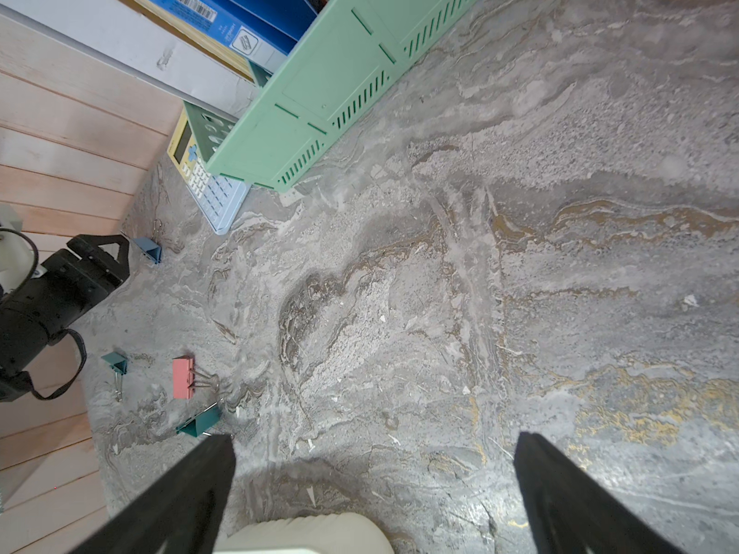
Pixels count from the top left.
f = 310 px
> Check which of the point at <182, 156> and the point at <686, 495> is farther from the camera. Answer in a sentence.
The point at <182, 156> is the farther one.
> Check which of the point at <251, 432> and the point at <625, 131> is farther from the camera. Answer in a sentence.
The point at <251, 432> is the farther one.
> Check which of the point at <489, 109> and the point at <345, 481> is farther from the camera. Answer in a sentence.
The point at <345, 481> is the farther one.
> Tell me how far into the scene the point at <523, 159> sits, measured from the camera. (Unit: centimetres) No need to be exact. Answer in a sentence.
The camera is 22 cm from the point at <523, 159>.
> How much distance lies between the point at <523, 159> and the point at <625, 131>, point to point, in centimetres? No need to be exact. Tell me briefly.
6 cm or so.
